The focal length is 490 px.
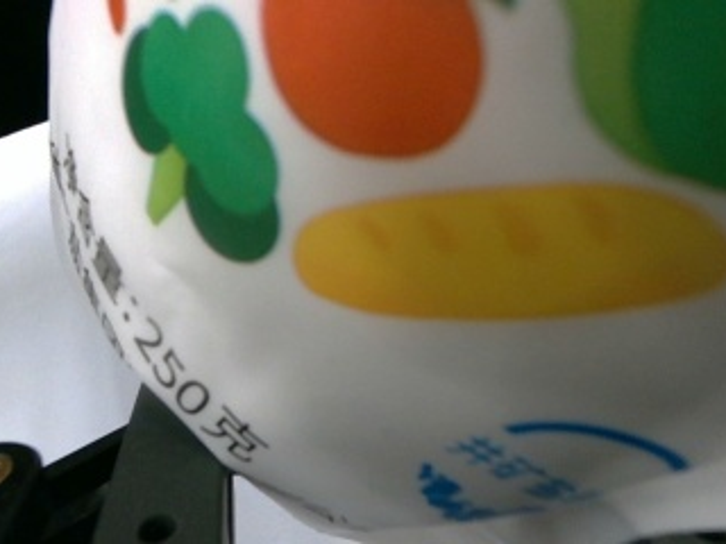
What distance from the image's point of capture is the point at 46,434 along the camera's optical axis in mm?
158

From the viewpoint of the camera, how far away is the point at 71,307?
196 millimetres

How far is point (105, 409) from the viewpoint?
16.3 centimetres

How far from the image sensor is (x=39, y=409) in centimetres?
16.5

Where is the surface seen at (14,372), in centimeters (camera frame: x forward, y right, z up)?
(17.6, -13.3, -3.9)

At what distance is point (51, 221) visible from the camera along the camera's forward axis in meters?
0.236

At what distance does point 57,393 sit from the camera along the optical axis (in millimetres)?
168

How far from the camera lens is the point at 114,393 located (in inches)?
6.57

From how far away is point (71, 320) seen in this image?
19.1cm

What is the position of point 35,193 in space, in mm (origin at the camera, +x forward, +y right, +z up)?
(254, -179, 43)

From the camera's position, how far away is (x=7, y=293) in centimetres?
20.5
